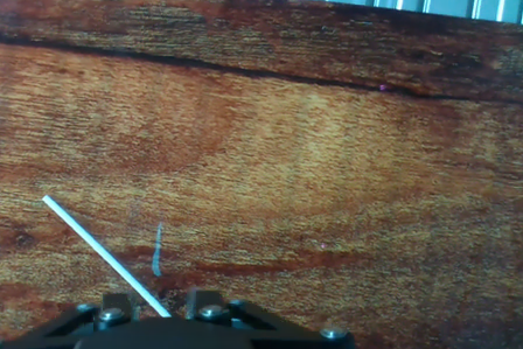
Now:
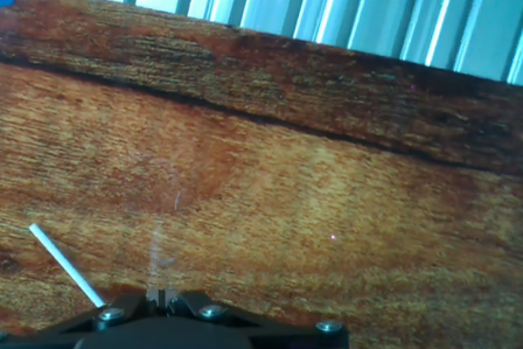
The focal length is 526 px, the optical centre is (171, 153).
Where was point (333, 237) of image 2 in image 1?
[334, 177]
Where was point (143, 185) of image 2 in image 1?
[149, 146]
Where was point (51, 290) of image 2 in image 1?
[69, 260]
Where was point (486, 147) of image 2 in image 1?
[462, 78]
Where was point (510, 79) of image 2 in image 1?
[474, 15]
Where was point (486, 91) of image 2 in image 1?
[454, 27]
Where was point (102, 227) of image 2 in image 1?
[113, 192]
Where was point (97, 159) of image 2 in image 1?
[103, 126]
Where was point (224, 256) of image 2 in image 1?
[234, 207]
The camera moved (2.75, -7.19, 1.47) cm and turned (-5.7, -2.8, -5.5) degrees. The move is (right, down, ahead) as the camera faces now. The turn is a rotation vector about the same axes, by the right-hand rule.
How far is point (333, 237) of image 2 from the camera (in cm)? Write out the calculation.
In image 1: (334, 177)
Lens distortion: small
Without the rotation = (334, 177) rotated by (5.7, 2.8, 5.5) degrees = (362, 142)
Disparity in y = 142 - 237 = -95 px
Pixels from centre = 142 - 153 = -11 px
Depth = (focal length * move down - pixels from centre * move ahead) / disparity = (526 * (-7.19) - (-11) * 1.47) / (-95) = (-3781.94 - (-16.17)) / (-95) = -3765.77 / (-95) = 39.6 cm
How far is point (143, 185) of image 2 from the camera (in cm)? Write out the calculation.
In image 1: (149, 146)
Lens distortion: small
Without the rotation = (149, 146) rotated by (5.7, 2.8, 5.5) degrees = (178, 93)
Disparity in y = 93 - 185 = -92 px
Pixels from centre = 93 - 153 = -60 px
Depth = (focal length * move down - pixels from centre * move ahead) / disparity = (526 * (-7.19) - (-60) * 1.47) / (-92) = (-3781.94 - (-88.2)) / (-92) = -3693.74 / (-92) = 40.1 cm
